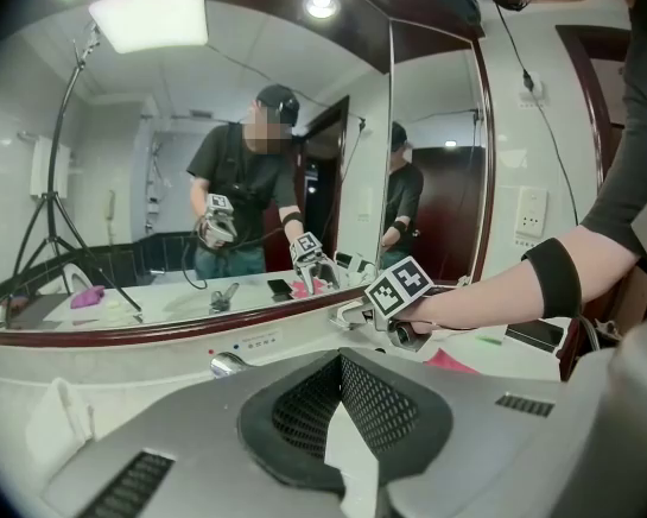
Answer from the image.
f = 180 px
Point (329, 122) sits 114.7 centimetres from the camera.
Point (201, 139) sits 157.7 centimetres from the camera.
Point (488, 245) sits 46.5 centimetres from the camera.
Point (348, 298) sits 48.4 centimetres from the camera.
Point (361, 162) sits 92.1 centimetres from the camera.
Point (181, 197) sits 168.4 centimetres from the camera.
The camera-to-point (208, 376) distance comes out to 30.2 centimetres.
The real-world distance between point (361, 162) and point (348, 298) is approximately 80.4 centimetres.
